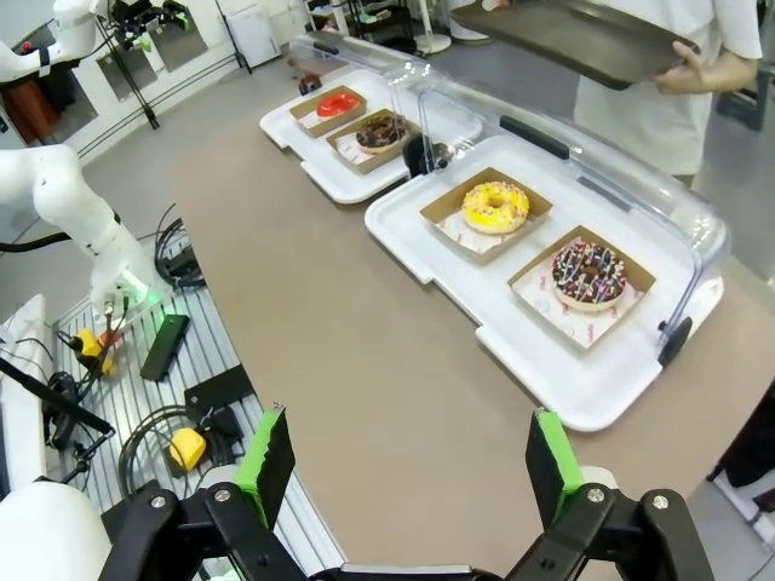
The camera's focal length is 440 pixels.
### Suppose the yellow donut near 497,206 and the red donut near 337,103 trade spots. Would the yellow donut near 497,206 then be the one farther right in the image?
No

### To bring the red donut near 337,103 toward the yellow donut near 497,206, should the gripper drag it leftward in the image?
No

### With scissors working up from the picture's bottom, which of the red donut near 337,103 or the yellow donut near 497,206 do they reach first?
The yellow donut

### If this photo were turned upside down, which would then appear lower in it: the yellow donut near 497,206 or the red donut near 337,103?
The red donut

